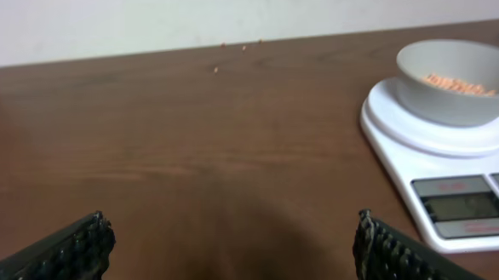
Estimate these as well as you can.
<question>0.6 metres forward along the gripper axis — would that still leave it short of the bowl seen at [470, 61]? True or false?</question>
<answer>false</answer>
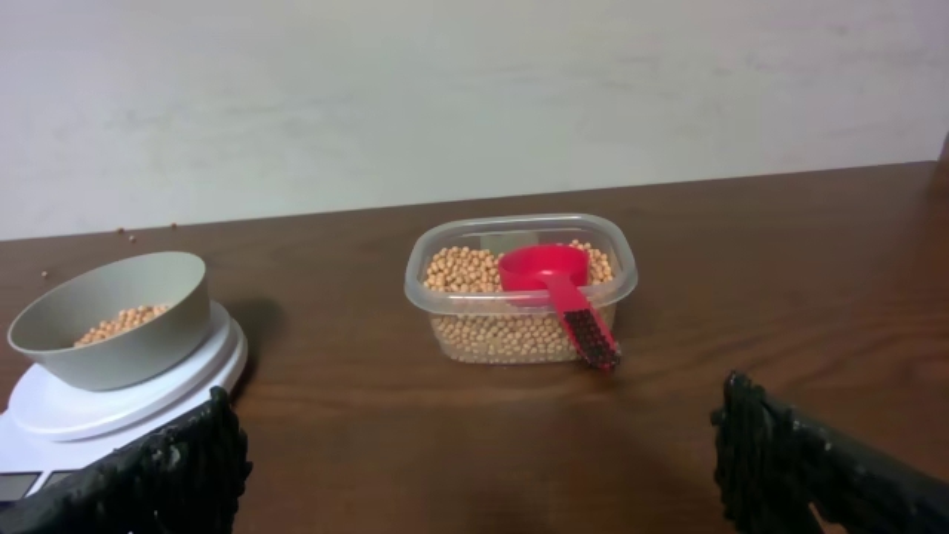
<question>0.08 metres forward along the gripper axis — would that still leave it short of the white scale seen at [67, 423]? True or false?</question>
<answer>true</answer>
